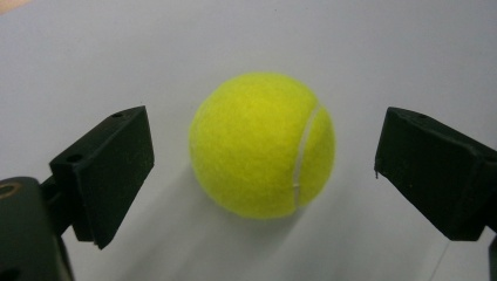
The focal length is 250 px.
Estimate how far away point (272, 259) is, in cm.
13.2
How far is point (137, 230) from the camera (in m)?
0.127
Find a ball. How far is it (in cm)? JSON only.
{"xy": [261, 145], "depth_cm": 8.8}
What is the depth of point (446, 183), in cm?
6.8
